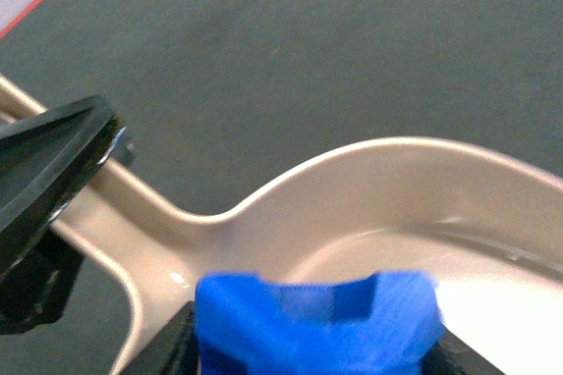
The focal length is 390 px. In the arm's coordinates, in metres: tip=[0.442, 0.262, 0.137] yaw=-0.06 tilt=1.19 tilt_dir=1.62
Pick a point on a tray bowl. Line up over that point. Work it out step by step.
Tray bowl: at (411, 209)
Where the gripper would land: (296, 315)
Error right in the image ~ 0.042 m
Error up in the image ~ 0.066 m
Image right, in the arm's axes = (cos(yaw), sin(yaw)) = (cos(-0.06), sin(-0.06)) = (0.998, -0.060)
Image up, in the arm's axes = (-sin(yaw), cos(yaw)) = (0.060, 0.998)
Move = error right * image right + error up * image up = 0.042 * (0.998, -0.060) + 0.066 * (0.060, 0.998) = (0.046, 0.063) m
New position = tip + move = (0.442, 0.262) + (0.046, 0.063) = (0.488, 0.325) m
Distance to move = sqrt(0.046**2 + 0.063**2) = 0.078 m
Lined up before the move (within 0.02 m)? 0.078 >= 0.02, so no
